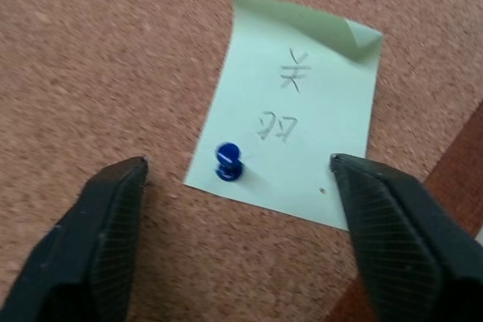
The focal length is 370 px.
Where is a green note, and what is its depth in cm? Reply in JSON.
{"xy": [299, 130], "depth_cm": 12.0}
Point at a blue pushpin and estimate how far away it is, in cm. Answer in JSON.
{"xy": [227, 162], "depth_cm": 10.3}
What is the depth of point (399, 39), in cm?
14.4
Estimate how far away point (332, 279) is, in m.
0.096
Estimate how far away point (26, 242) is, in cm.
9.9
